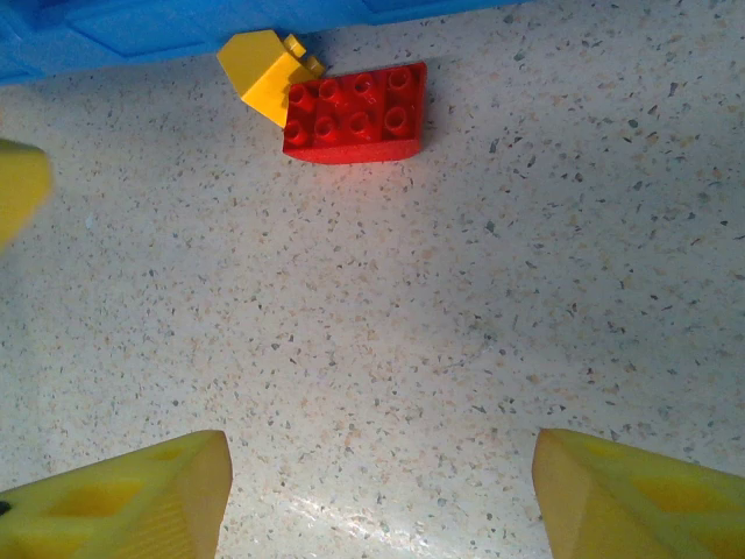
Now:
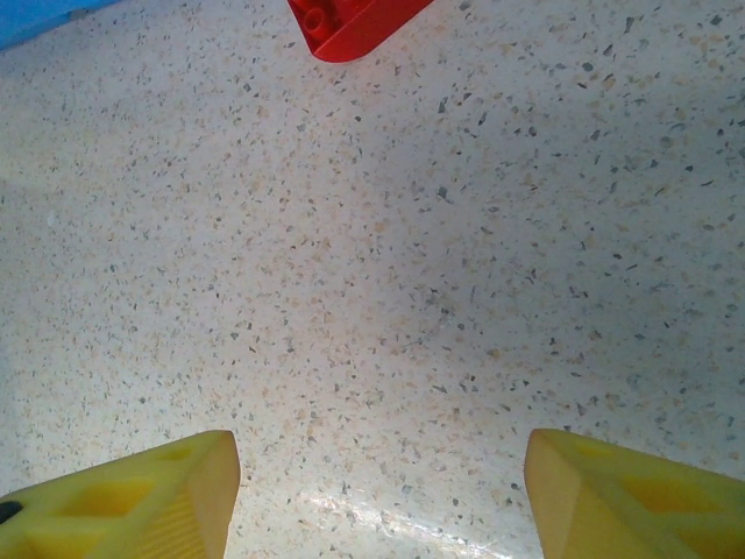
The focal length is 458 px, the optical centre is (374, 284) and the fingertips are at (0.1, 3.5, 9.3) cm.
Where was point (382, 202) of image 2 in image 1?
[431, 231]
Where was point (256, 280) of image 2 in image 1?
[301, 294]
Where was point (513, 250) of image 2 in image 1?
[556, 285]
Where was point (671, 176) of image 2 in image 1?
[706, 228]
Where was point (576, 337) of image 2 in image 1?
[612, 368]
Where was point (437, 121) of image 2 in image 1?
[488, 160]
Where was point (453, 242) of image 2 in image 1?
[498, 273]
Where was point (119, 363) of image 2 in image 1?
[153, 366]
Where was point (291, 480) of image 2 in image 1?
[326, 488]
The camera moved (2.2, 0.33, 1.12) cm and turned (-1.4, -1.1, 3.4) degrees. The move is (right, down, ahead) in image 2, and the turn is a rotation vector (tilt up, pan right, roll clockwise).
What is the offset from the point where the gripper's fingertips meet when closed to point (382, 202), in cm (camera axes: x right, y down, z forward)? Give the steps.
Match in image 1: (431, 231)
Lens distortion: small
With the camera's turn undone = (431, 231) rotated by (1.4, 1.1, -3.4) degrees = (437, 216)
Shift in x = 437 - 382 = 55 px
Pixels from centre = 437 - 374 = 63 px
Depth = (focal length · move right - pixels from centre · move ahead) / shift = (458 · 2.2 - 63 · 1.12) / 55 = (1007.6 - 70.56) / 55 = 937.04 / 55 = 17.0 cm
Right of the camera = (x - centre x) · depth / focal length = (382 - 374) · 17.0 / 458 = 0.3 cm
Down from the camera = (y - centre y) · depth / focal length = (202 - 284) · 17.0 / 458 = -3.0 cm
From the fingertips = (right, down, depth) - fingertips = (0.3, -3.0, 17.0) - (0.1, 3.5, 9.3) = (0.2, -6.5, 7.7) cm
If I closed now, would that point be between the fingertips? no
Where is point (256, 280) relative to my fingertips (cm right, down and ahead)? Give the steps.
Match in image 1: (301, 294)
Lens distortion: small
With the camera's turn undone = (301, 294) rotated by (1.4, 1.1, -3.4) degrees = (310, 287)
Shift in x = 310 - 256 = 54 px
Pixels from centre = 310 - 374 = -64 px
Depth = (focal length · move right - pixels from centre · move ahead) / shift = (458 · 2.2 - (-64) · 1.12) / 54 = (1007.6 - (-71.68)) / 54 = 1079.28 / 54 = 20.0 cm
Right of the camera = (x - centre x) · depth / focal length = (256 - 374) · 20.0 / 458 = -5.2 cm
Down from the camera = (y - centre y) · depth / focal length = (280 - 284) · 20.0 / 458 = -0.2 cm
From the fingertips = (right, down, depth) - fingertips = (-5.2, -0.2, 20.0) - (0.1, 3.5, 9.3) = (-5.3, -3.7, 10.7) cm
If I closed now, would that point be between the fingertips? no
